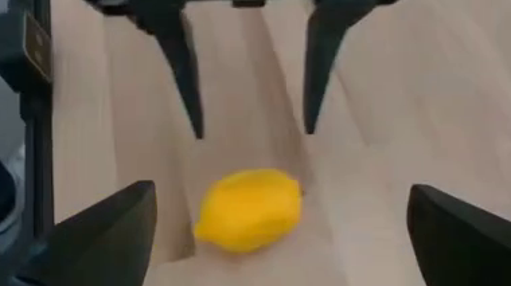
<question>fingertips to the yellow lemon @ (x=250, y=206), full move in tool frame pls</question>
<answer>0.4 in left / 3.4 in down / 5.4 in forward.</answer>
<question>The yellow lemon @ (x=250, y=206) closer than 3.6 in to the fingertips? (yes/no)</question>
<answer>No.</answer>
